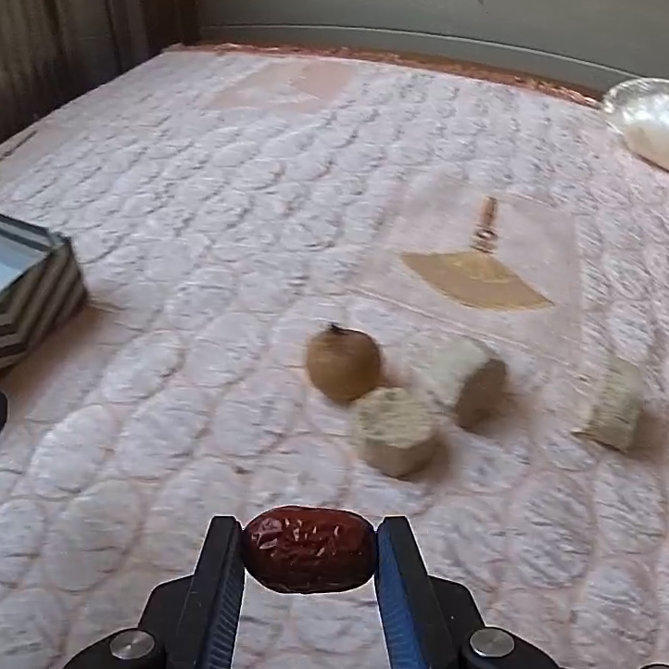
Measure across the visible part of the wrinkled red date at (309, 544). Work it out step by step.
Physical span ≈ 1.9 cm
Edges: (309, 507), (309, 594)
Span in pixels = 594 - 507 = 87 px
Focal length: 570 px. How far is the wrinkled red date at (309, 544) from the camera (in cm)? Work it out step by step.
Distance from the camera = focal length × physical span / span in pixels = 570 × 1.9 / 87 = 12.4 cm
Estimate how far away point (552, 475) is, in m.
0.18
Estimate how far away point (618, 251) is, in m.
0.27
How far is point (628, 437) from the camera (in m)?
0.18
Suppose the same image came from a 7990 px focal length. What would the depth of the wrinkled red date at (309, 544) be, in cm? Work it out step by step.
Distance from the camera = focal length × physical span / span in pixels = 7990 × 1.9 / 87 = 174.5 cm
